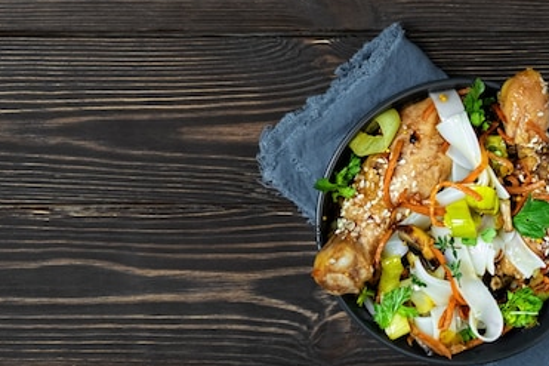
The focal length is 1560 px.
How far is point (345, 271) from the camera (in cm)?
93.5
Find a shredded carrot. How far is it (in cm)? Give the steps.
Location: (391, 171)
Endpoints: (385, 205), (398, 137)
Apparent size = √((398 − 385)² + (205 − 137)²) = 69 px
Actual size ≈ 4.3 cm
Depth = focal length × actual size ÷ apparent size = 1560 × 4.3 ÷ 69 = 97.2 cm
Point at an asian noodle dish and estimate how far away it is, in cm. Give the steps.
Location: (455, 217)
Endpoints: (378, 323), (546, 86)
Apparent size = √((546 − 378)² + (323 − 86)²) = 291 px
Actual size ≈ 17.7 cm
Depth = focal length × actual size ÷ apparent size = 1560 × 17.7 ÷ 291 = 94.9 cm
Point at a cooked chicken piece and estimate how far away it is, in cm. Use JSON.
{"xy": [539, 160], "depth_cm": 94.6}
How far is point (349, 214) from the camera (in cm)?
96.2
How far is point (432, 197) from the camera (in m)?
0.95
